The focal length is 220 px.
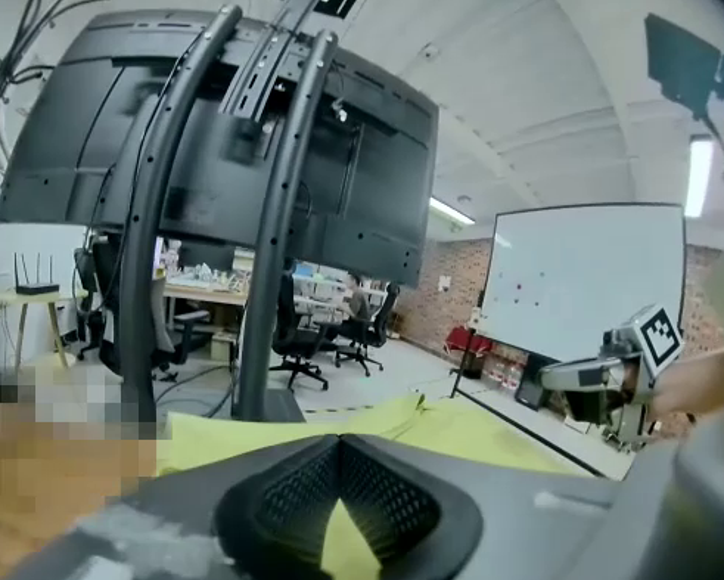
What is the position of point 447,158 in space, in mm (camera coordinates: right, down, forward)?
(1109, -1671, 2656)

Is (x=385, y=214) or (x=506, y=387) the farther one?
(x=506, y=387)

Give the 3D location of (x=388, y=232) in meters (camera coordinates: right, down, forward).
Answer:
(0.071, -0.151, 0.589)

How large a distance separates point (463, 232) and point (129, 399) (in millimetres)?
4800

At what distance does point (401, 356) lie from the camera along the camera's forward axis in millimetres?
3673

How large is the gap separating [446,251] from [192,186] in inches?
186.88

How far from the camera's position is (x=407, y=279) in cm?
60.7

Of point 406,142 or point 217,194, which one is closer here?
point 217,194

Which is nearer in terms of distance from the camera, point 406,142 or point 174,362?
point 406,142

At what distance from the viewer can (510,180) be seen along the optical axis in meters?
2.509

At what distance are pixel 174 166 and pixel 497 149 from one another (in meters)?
3.049

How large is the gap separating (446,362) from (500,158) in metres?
3.241

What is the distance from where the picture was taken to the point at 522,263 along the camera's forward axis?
1.319 m

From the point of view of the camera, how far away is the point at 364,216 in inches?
21.66

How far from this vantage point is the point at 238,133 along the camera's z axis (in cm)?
35.8

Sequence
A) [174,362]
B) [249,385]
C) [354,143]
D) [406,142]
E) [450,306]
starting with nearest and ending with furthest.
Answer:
[249,385] → [354,143] → [406,142] → [174,362] → [450,306]

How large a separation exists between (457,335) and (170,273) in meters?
3.988

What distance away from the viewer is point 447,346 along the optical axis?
3619 mm

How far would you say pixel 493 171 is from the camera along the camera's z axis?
2356mm

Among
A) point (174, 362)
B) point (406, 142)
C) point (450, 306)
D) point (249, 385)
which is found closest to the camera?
point (249, 385)

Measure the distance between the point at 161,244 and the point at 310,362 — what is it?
2189 mm

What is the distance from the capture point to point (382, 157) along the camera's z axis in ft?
1.858

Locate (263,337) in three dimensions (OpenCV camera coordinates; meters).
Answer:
(-0.158, 0.075, 0.330)
